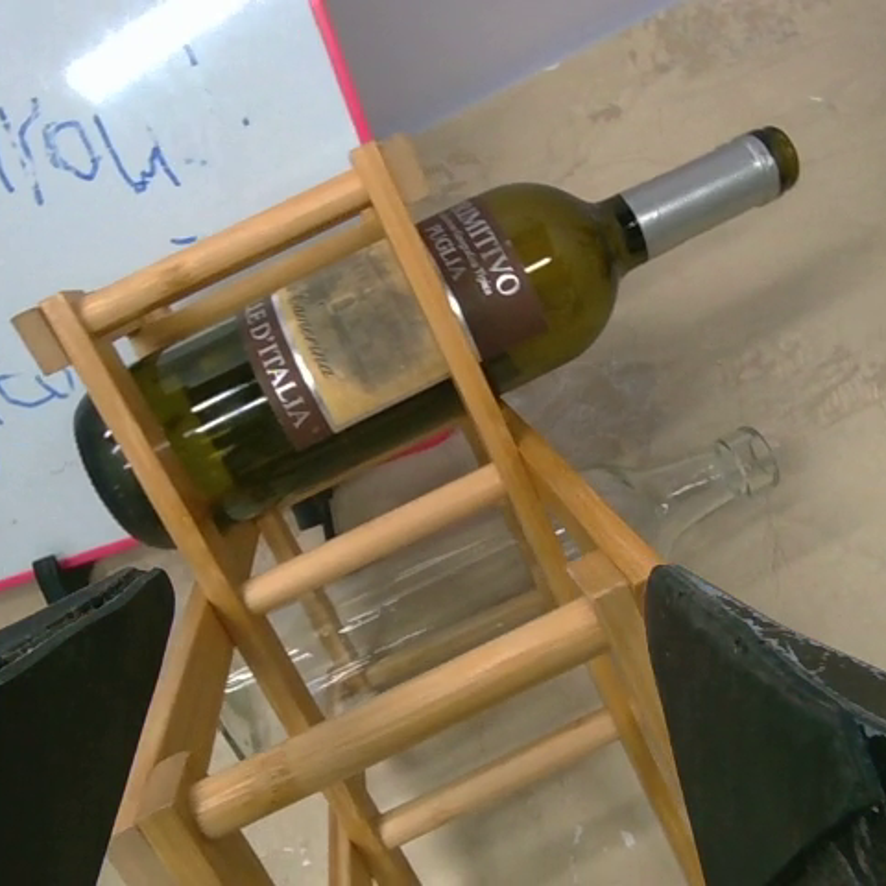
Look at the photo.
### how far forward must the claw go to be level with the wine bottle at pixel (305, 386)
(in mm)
Approximately 116 millimetres.

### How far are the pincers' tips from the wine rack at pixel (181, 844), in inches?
Approximately 2.9 inches.

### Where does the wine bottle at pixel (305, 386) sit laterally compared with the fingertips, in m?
Left 0.039 metres.

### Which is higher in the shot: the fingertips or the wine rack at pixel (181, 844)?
The fingertips.

